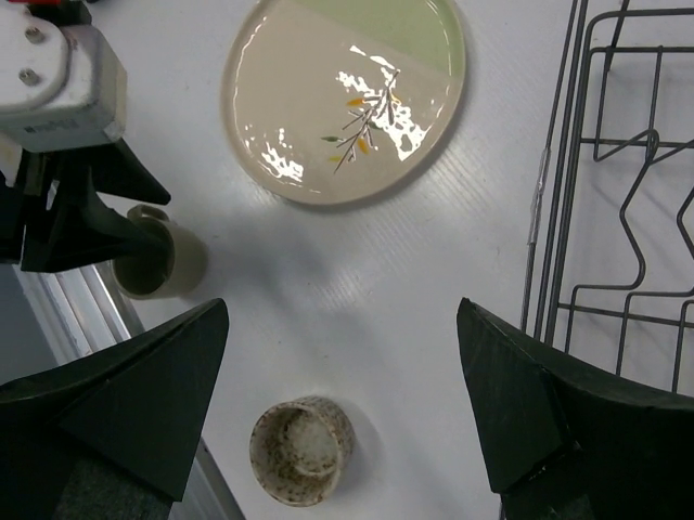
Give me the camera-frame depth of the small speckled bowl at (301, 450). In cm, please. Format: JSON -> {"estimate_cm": 33.2}
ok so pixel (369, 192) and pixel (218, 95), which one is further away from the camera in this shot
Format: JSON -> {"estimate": "pixel (218, 95)"}
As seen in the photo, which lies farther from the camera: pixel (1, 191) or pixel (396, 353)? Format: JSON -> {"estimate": "pixel (396, 353)"}
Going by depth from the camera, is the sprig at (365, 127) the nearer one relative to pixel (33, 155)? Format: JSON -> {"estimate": false}
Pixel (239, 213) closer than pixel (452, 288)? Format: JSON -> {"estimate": false}
